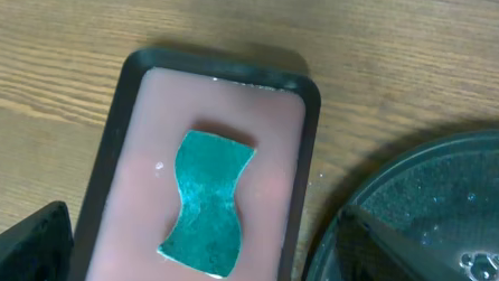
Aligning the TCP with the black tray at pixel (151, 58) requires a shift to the left.
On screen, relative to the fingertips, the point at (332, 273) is lower.
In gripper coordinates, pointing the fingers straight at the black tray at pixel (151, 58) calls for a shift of 5.4 cm to the left and 6.3 cm down.
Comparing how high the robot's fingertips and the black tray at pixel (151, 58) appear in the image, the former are lower.
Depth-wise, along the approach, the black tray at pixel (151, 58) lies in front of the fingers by 28.8 cm.
